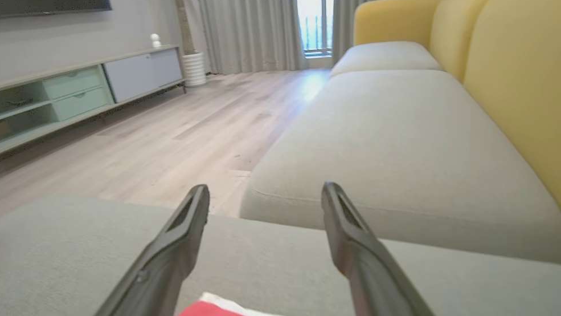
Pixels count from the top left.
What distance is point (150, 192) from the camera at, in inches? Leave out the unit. 49.5
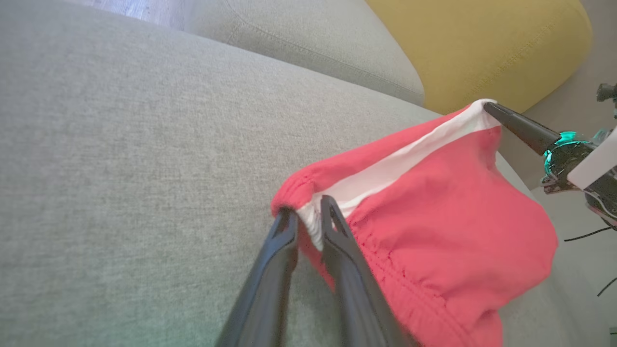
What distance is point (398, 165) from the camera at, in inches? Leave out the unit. 6.8
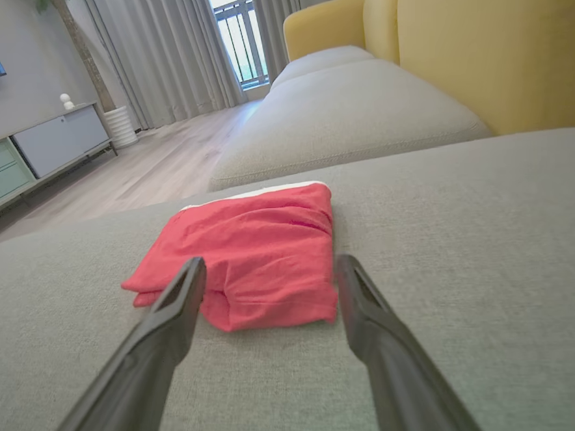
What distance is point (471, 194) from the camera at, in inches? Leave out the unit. 11.7
